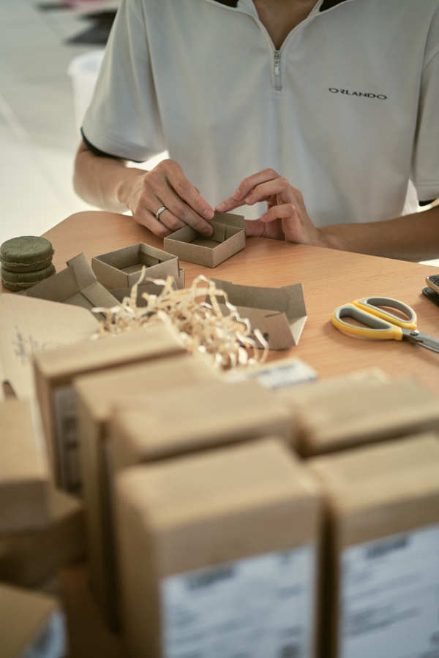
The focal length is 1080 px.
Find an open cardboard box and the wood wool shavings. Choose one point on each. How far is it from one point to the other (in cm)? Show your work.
Open cardboard box: at (269, 311), depth ≈ 92.2 cm
Wood wool shavings: at (190, 322), depth ≈ 89.0 cm
Offset in the image plane ≈ 6.7 cm
Depth offset = 92.2 − 89.0 = 3.2 cm
Distance = √(offset in the image plane² + depth offset²) = √(6.7² + 3.2²) = 7.4 cm
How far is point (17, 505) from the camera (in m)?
0.61
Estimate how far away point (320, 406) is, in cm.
61.9
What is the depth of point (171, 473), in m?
0.56
